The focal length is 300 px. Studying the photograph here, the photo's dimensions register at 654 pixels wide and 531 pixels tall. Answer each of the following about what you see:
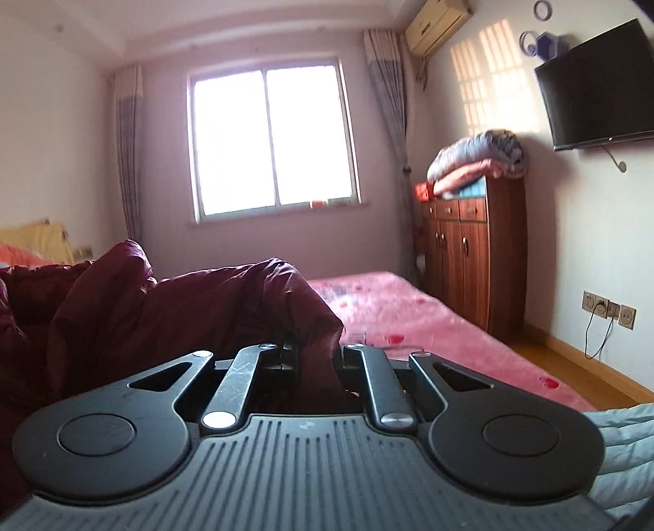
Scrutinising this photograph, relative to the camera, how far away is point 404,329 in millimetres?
818

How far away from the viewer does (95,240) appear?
1831 mm

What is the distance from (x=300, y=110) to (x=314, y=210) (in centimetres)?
94.8

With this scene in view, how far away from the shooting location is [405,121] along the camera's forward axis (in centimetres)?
243.6

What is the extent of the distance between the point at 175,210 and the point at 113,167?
28.50 inches

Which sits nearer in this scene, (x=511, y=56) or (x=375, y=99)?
(x=511, y=56)

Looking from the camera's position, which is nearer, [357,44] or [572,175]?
[572,175]

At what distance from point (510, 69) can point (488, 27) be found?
35.2 centimetres

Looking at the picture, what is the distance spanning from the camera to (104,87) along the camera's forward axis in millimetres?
1819

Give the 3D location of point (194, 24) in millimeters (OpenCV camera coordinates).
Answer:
(-1055, -1970, 1748)

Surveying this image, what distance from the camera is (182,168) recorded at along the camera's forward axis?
2317mm

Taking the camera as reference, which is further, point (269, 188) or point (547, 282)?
point (269, 188)

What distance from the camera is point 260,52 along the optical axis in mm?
2210

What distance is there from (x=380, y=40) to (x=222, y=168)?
74.60 inches

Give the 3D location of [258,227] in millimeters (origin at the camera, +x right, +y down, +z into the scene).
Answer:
(-548, -316, 2517)

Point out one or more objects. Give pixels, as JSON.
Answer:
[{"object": "wooden cabinet", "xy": [474, 253]}, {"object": "light grey quilted garment", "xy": [626, 441]}, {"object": "TV", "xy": [597, 82]}]

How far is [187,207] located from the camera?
237.0cm

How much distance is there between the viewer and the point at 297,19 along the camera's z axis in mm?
1879
